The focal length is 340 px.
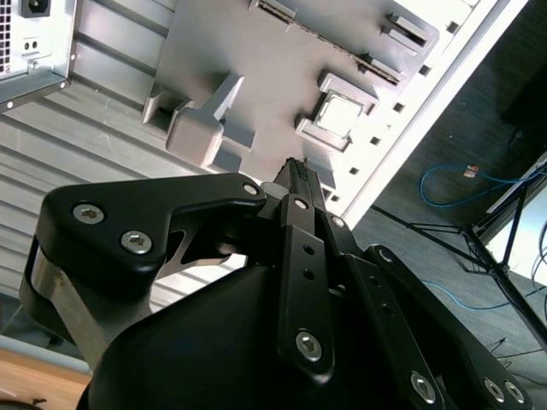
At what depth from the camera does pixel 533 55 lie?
3.490 ft

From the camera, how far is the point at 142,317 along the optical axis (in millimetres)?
74

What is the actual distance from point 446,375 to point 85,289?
92 mm

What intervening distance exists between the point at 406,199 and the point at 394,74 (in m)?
1.173

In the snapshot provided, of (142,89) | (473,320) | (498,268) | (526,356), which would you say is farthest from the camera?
(526,356)

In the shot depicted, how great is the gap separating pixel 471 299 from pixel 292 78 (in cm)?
173.6

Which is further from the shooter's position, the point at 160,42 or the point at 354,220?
the point at 354,220

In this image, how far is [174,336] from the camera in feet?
0.204

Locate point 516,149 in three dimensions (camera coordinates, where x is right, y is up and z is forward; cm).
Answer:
(89.6, 19.2, 122.8)

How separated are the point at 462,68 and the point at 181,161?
0.982 ft

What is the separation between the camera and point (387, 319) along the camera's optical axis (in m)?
0.082

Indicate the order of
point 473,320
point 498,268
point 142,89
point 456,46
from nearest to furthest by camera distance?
point 456,46 → point 142,89 → point 498,268 → point 473,320

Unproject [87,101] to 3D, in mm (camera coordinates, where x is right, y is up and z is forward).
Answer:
(-193, 105, 349)

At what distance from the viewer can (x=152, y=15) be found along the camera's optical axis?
30.4 cm

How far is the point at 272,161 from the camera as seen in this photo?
0.366 m

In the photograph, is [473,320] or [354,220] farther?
[473,320]

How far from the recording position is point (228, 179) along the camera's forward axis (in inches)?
4.55

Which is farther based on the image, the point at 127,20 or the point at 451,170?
the point at 451,170

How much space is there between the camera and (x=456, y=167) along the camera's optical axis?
128.5cm

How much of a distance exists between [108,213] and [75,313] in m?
0.023

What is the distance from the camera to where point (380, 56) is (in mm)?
307

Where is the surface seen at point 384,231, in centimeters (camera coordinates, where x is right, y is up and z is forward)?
(48.4, -12.5, 146.8)
